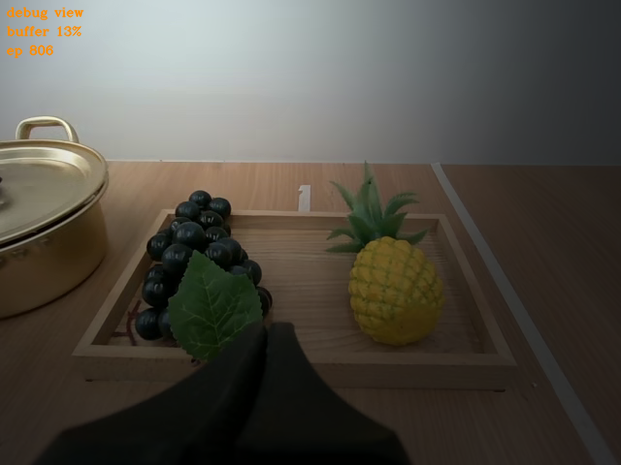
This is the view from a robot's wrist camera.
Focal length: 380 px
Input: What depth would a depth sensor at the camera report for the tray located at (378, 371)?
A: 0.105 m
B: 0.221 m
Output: B
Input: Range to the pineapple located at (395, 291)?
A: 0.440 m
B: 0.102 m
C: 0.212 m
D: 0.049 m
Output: C
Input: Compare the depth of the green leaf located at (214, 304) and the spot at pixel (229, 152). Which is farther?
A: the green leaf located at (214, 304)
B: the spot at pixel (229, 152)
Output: B
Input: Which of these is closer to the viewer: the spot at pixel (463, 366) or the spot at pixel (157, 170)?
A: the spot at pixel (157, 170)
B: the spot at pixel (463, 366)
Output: B
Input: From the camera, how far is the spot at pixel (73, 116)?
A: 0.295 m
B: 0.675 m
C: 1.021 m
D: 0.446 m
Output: D
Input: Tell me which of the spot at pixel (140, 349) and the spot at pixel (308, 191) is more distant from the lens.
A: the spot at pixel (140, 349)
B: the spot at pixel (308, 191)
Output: B
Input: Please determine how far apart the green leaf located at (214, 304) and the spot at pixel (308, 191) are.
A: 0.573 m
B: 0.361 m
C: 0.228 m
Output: C
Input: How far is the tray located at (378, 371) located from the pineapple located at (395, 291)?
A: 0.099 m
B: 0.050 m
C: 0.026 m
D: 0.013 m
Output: B
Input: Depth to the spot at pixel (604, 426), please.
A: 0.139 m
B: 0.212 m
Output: B
